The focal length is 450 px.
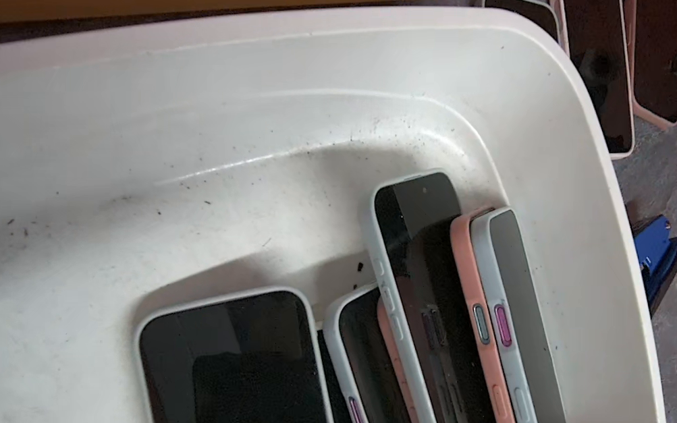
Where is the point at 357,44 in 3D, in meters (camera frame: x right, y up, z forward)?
(0.009, 0.060, 0.189)

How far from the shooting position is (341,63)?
0.201m

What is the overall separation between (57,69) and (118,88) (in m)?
0.021

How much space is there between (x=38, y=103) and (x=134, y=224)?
0.069m

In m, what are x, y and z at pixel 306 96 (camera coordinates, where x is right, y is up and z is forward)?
(-0.013, 0.047, 0.221)

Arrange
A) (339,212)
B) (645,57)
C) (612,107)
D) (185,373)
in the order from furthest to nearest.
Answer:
1. (645,57)
2. (612,107)
3. (339,212)
4. (185,373)

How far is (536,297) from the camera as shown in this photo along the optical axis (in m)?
0.280

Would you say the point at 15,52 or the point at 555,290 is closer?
the point at 15,52

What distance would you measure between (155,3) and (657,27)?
1.307 feet

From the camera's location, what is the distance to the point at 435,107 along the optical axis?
26.6 centimetres

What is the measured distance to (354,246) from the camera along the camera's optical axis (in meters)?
0.250

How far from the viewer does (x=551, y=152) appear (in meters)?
0.250

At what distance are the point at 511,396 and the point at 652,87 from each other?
0.305 metres

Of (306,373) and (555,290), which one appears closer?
(306,373)

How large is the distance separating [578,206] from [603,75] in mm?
155

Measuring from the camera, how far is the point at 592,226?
24.3 cm

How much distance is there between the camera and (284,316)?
206 millimetres

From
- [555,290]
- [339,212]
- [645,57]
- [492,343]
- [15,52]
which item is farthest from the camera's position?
[645,57]

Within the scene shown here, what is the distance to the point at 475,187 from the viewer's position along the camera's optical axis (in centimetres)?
28.4

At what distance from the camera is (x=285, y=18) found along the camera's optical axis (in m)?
0.167

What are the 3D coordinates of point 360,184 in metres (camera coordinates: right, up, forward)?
(0.014, 0.013, 0.258)

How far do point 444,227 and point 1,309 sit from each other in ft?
0.635

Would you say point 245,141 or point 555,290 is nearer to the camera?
point 245,141
